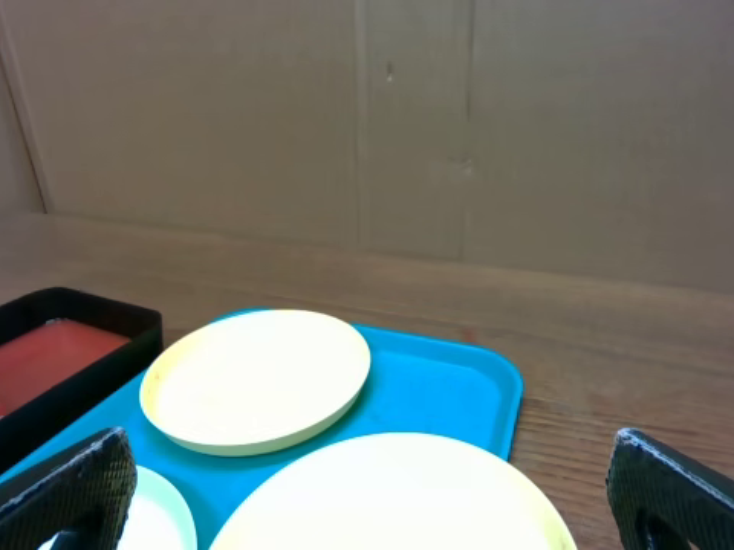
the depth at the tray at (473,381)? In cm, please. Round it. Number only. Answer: 40
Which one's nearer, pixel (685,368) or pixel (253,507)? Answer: pixel (253,507)
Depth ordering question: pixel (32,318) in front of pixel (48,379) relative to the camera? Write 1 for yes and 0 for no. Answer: 0
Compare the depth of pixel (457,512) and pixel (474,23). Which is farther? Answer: pixel (474,23)
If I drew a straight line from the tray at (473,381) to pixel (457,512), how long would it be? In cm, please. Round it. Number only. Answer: 13
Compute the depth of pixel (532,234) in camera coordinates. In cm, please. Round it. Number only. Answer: 58
